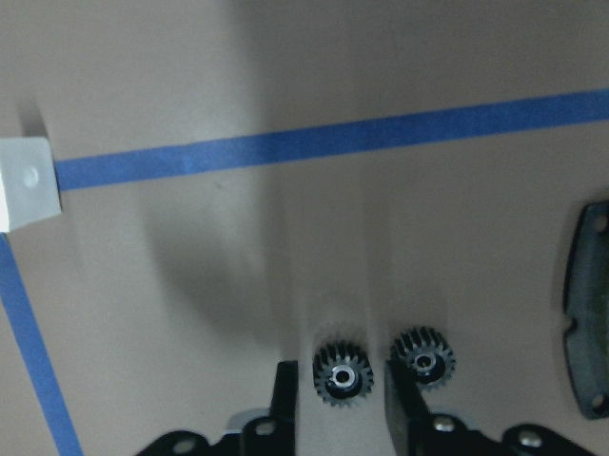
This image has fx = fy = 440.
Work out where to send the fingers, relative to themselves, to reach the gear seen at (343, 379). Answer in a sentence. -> That's 0.1 inches to the right, 0.0 inches up and 0.2 inches forward.
